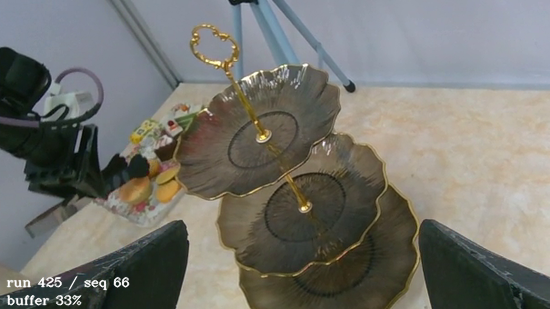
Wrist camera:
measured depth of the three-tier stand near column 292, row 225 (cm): 45.2
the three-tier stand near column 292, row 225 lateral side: left
